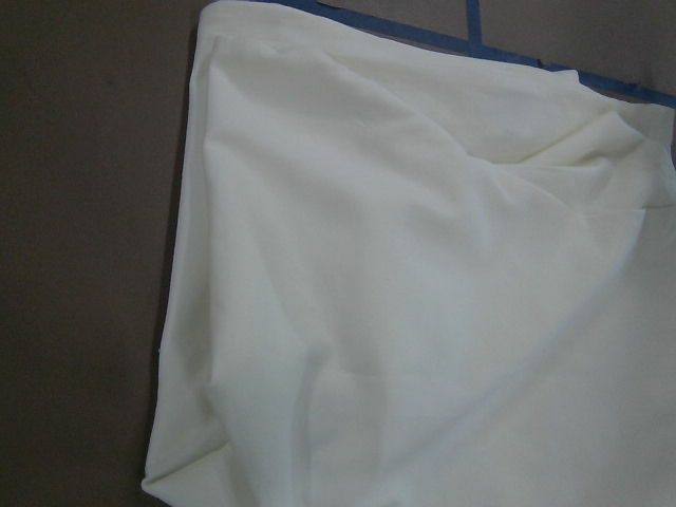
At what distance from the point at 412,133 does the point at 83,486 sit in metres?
0.216

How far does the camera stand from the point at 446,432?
232 mm

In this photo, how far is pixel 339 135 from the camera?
0.811 feet

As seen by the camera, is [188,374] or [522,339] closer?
[188,374]

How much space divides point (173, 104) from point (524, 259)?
19.9 centimetres

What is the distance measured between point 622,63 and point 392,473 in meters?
0.312

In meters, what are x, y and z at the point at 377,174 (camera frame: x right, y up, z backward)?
(0.020, 0.041, -0.247)

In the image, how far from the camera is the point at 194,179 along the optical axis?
0.221m

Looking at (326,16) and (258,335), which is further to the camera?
(326,16)

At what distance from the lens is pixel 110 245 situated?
8.20 inches

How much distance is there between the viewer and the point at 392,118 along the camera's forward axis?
0.257 m

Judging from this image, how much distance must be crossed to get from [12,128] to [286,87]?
12.1 centimetres

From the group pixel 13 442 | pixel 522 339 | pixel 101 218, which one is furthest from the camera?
pixel 522 339

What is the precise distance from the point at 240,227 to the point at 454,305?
0.372 ft

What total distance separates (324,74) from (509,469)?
21.8cm

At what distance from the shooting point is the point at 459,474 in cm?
23.4

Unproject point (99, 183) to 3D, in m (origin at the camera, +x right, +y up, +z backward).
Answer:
(-0.103, 0.032, -0.212)

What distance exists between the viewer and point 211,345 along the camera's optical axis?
20.5 centimetres

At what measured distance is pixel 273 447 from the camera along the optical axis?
205mm

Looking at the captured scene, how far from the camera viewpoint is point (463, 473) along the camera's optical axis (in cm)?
23.5

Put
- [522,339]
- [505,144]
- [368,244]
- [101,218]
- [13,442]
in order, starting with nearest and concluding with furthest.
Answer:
1. [13,442]
2. [101,218]
3. [368,244]
4. [522,339]
5. [505,144]

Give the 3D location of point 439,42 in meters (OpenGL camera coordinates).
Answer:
(0.059, 0.125, -0.287)

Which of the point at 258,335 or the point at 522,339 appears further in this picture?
the point at 522,339
